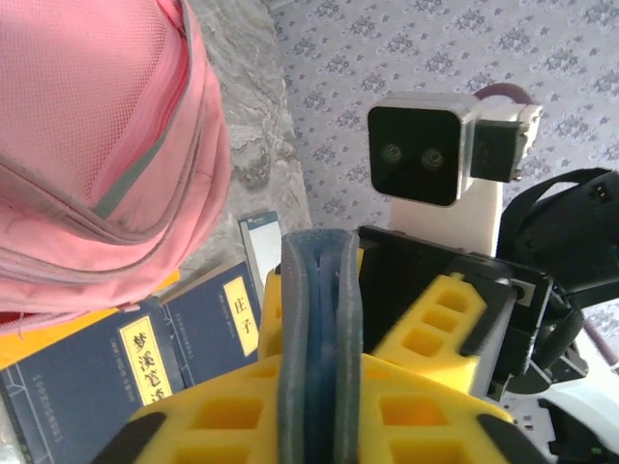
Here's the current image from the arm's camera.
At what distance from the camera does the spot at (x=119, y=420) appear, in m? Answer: Roughly 0.303 metres.
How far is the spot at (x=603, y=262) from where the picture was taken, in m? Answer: Roughly 0.190 metres.
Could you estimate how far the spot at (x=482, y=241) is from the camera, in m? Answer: Roughly 0.168 metres.
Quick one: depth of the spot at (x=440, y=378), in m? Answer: Roughly 0.102 metres.
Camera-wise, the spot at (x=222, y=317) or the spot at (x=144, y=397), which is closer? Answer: The spot at (x=144, y=397).
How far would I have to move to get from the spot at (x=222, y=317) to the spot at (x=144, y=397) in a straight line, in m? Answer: Roughly 0.121 metres.
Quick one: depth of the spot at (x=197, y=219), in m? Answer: Roughly 0.323 metres.
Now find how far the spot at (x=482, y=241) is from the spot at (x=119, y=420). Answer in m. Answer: Roughly 0.306 metres.
